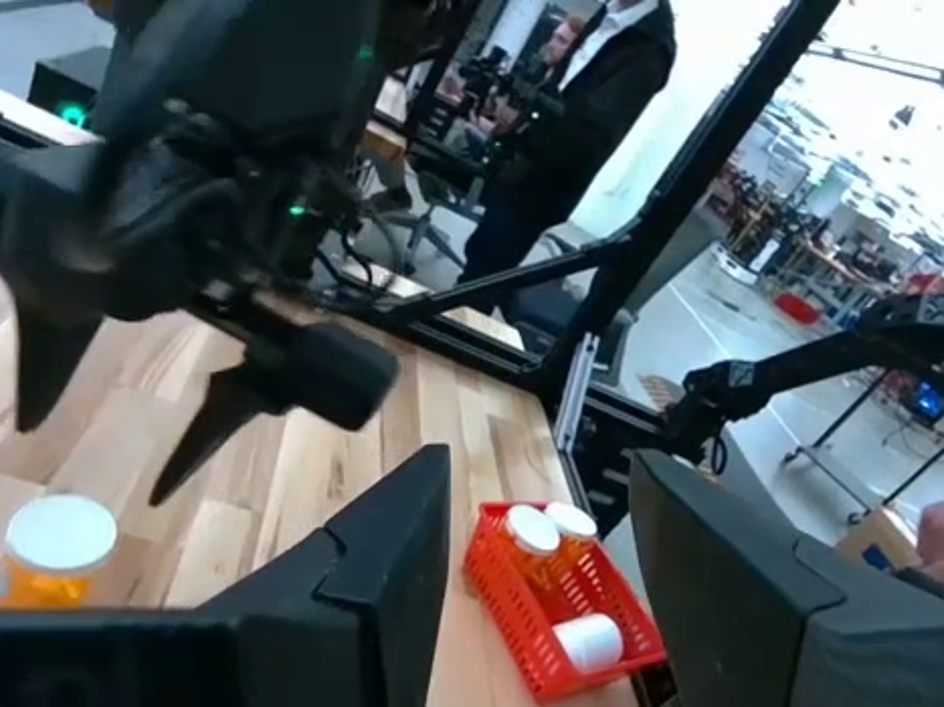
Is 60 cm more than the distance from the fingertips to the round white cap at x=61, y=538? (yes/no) Yes
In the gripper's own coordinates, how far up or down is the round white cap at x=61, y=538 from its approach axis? Down: 12.5 cm
